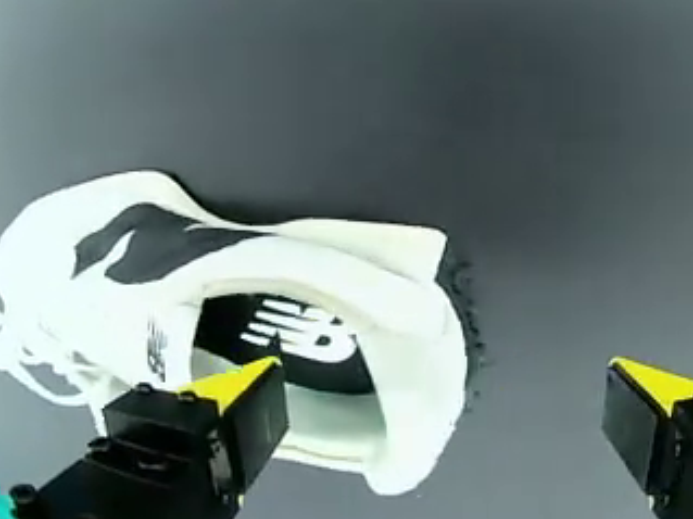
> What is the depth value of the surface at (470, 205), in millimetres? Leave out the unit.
211
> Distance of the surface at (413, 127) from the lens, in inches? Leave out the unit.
8.3
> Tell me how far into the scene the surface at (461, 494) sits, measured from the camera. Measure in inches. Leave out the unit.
9.8
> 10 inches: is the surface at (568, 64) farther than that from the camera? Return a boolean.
False
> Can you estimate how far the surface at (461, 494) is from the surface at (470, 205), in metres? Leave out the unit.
0.175
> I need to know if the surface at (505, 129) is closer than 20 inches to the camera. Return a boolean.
True
